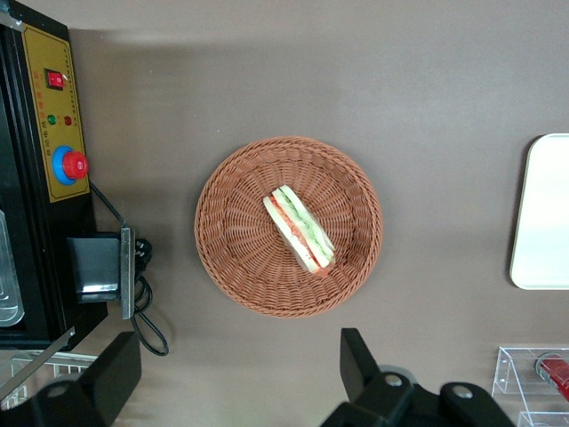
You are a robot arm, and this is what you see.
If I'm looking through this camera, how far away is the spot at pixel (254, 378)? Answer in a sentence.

The depth of the spot at pixel (254, 378) is 66.4 centimetres.

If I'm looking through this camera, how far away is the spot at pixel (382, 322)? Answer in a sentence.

The depth of the spot at pixel (382, 322) is 62.9 centimetres.

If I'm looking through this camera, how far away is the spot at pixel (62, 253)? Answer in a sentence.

The depth of the spot at pixel (62, 253) is 50.7 centimetres.

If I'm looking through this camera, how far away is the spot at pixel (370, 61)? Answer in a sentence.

The depth of the spot at pixel (370, 61) is 52.6 centimetres.

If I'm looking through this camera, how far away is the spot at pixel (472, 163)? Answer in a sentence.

The depth of the spot at pixel (472, 163) is 55.7 centimetres.

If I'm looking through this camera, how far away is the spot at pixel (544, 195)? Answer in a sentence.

The depth of the spot at pixel (544, 195) is 56.3 centimetres.

